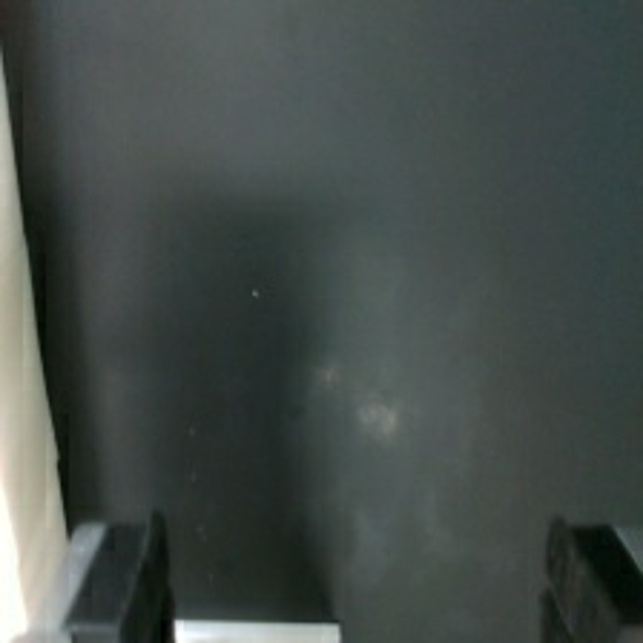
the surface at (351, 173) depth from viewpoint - 15 cm
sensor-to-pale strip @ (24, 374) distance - 15 cm
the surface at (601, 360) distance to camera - 18 cm
